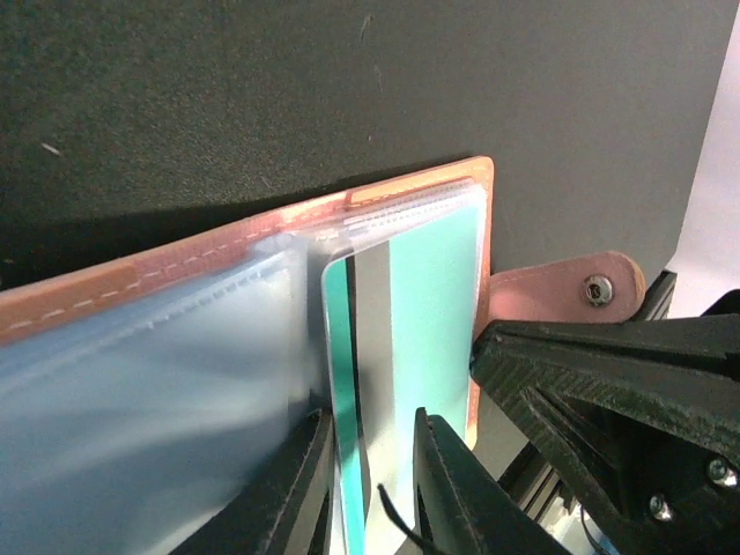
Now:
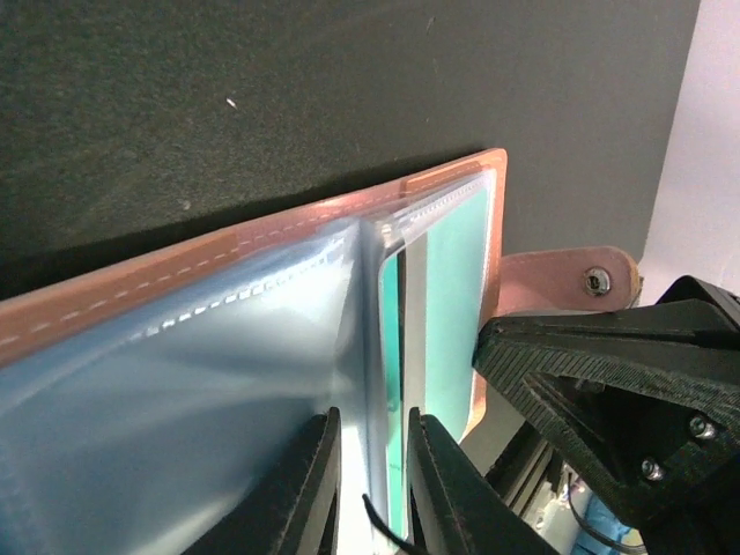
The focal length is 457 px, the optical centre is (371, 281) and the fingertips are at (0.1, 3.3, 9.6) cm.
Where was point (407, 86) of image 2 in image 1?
[338, 100]
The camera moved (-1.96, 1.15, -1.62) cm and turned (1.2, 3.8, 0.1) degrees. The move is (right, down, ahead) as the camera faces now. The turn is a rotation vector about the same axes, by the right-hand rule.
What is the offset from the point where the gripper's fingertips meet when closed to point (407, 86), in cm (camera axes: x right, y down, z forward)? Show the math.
Match in image 1: (338, 100)
Lens distortion: small
Without the rotation = (338, 100) rotated by (-1.2, -3.8, -0.1) degrees = (307, 110)
Shift in x = 307 − 407 = -100 px
Pixels from centre = 307 − 371 = -64 px
Depth = (focal length × move right − pixels from centre × move ahead) / shift = (457 × (-1.96) − (-64) × (-1.62)) / (-100) = (-895.72 − 103.68) / (-100) = -999.4 / (-100) = 10.0 cm
Right of the camera = (x − centre x) × depth / focal length = (407 − 371) × 10.0 / 457 = 0.8 cm
Down from the camera = (y − centre y) × depth / focal length = (86 − 281) × 10.0 / 457 = -4.3 cm
Offset = (right, down, depth) − fingertips = (0.8, -4.3, 10.0) − (0.1, 3.3, 9.6) = (0.7, -7.6, 0.4) cm
Between the fingers? no
